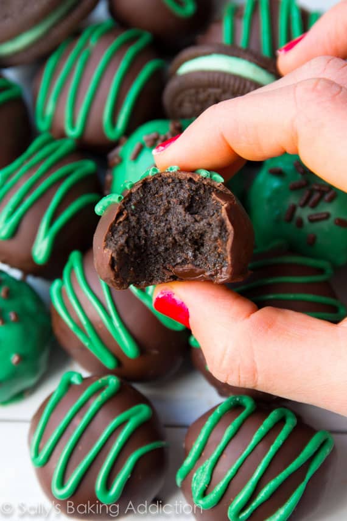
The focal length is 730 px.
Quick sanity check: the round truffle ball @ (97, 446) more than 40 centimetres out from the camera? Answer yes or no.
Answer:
no
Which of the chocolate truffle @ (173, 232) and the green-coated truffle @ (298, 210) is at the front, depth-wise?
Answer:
the chocolate truffle
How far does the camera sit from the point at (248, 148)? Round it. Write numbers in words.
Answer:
seventeen centimetres
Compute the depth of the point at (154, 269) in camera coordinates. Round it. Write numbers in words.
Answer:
seventeen centimetres
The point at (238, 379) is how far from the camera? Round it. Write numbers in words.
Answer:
sixteen centimetres
